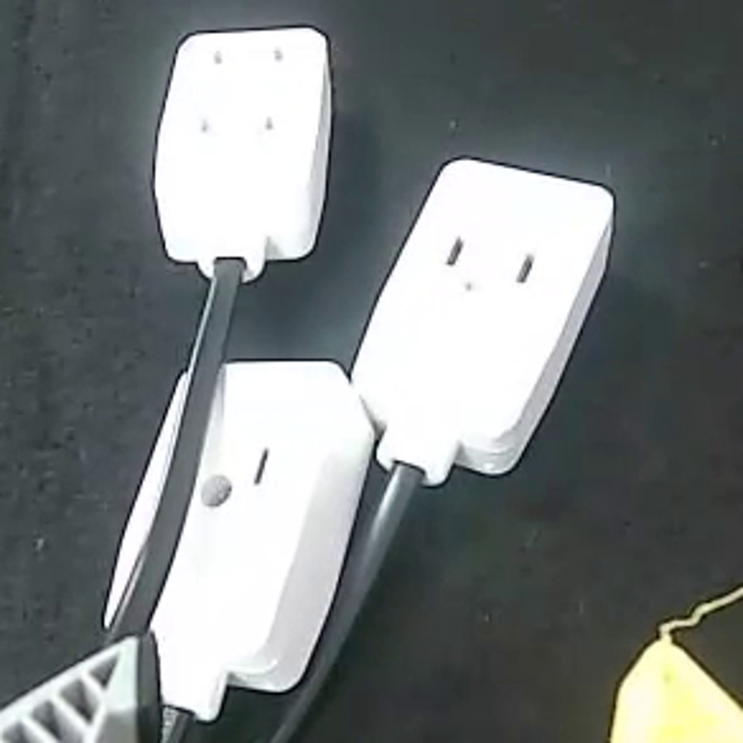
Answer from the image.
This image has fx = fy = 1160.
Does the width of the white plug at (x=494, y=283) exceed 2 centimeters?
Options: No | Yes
Yes
